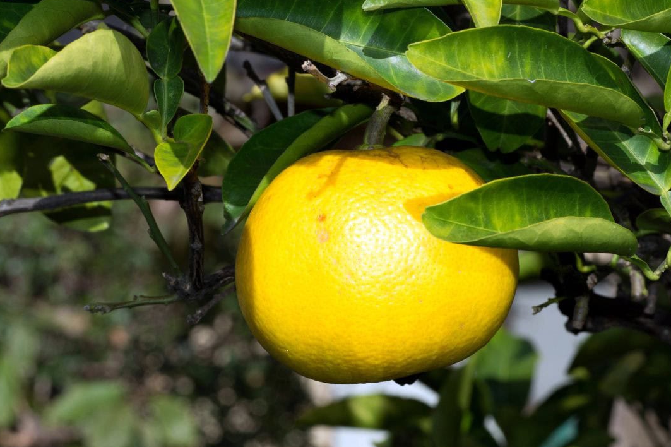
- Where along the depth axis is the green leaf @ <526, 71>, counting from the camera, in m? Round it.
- About 0.39 m.
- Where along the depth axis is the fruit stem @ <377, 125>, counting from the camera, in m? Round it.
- About 0.46 m.
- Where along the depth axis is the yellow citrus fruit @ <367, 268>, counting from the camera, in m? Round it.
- About 0.42 m.
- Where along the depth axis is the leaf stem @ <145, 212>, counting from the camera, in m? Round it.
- About 0.44 m.
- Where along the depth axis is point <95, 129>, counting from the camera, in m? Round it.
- About 0.42 m.
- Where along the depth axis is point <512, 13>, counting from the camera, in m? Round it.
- About 0.48 m.
